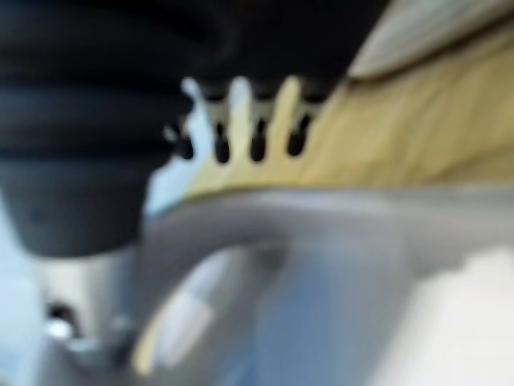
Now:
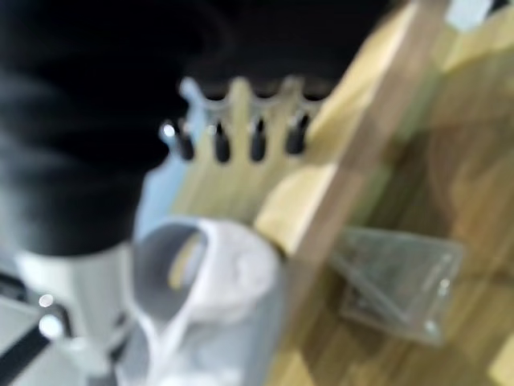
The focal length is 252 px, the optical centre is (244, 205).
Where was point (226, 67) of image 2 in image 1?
on the gripper
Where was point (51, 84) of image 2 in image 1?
on the gripper
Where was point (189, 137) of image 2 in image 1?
on the gripper
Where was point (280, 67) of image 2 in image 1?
on the gripper
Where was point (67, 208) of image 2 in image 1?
on the gripper
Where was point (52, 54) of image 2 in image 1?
on the gripper
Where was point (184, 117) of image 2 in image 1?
on the gripper
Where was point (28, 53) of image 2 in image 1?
on the gripper
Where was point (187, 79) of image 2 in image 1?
on the gripper
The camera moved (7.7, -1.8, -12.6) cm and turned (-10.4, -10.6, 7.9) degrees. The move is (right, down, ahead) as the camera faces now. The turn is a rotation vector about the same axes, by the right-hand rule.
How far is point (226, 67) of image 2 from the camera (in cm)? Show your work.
Match in image 1: it moves with the camera, so can't triangulate
Estimated depth ~ 7.1 cm
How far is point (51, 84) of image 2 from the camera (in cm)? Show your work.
Match in image 1: it moves with the camera, so can't triangulate
Estimated depth ~ 5.1 cm
